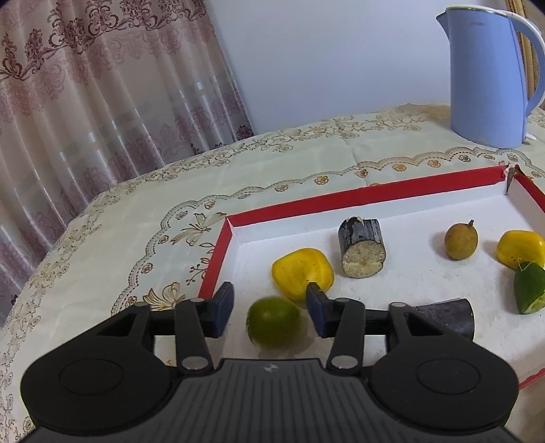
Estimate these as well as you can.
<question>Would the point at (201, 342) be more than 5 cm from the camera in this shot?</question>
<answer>yes</answer>
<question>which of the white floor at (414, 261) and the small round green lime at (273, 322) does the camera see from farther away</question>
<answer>the white floor</answer>
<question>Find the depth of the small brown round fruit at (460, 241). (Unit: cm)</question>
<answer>roughly 15.5 cm</answer>
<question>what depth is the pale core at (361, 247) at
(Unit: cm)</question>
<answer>roughly 17.2 cm</answer>
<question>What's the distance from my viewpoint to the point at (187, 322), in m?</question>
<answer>roughly 0.081 m</answer>
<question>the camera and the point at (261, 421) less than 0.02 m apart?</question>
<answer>no</answer>
